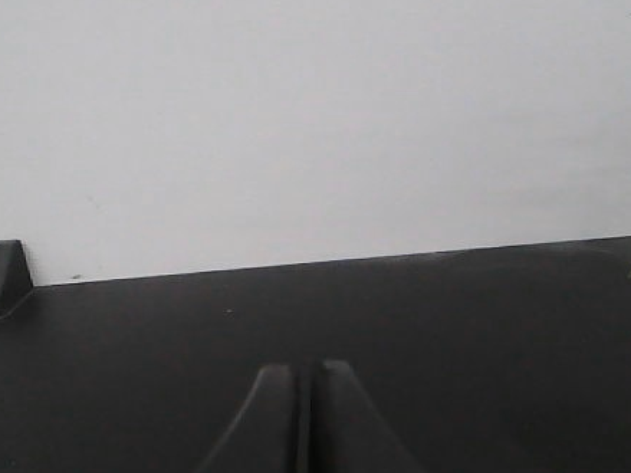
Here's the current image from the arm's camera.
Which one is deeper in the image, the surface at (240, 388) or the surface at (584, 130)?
Probably the surface at (584, 130).
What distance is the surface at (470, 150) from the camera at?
Close to 89.3 cm.
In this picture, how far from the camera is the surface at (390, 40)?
Roughly 83.8 cm from the viewpoint.
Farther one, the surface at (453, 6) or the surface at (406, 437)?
The surface at (453, 6) lies farther out.
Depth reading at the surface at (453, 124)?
Maybe 87.9 cm.
